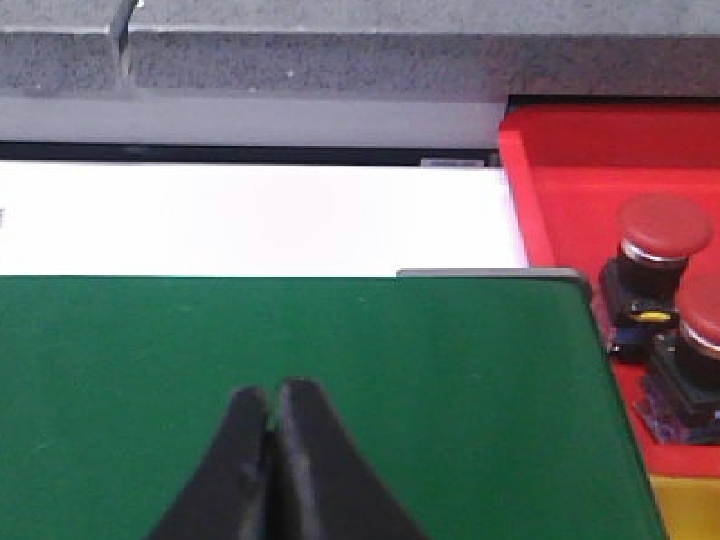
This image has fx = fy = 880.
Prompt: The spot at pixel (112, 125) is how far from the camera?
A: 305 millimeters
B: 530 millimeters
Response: B: 530 millimeters

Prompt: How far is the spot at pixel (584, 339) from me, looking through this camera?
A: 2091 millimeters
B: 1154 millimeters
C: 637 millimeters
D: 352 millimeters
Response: D: 352 millimeters

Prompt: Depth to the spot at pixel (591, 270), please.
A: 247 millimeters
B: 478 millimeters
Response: B: 478 millimeters

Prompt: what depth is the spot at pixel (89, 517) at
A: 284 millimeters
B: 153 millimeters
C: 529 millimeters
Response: A: 284 millimeters

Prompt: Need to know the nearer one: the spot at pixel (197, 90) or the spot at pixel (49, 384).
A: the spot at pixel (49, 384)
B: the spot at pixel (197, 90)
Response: A: the spot at pixel (49, 384)

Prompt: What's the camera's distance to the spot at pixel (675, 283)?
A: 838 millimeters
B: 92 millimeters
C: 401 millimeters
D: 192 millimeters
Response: C: 401 millimeters

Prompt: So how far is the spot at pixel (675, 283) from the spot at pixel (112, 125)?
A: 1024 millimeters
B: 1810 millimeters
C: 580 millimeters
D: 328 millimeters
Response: D: 328 millimeters

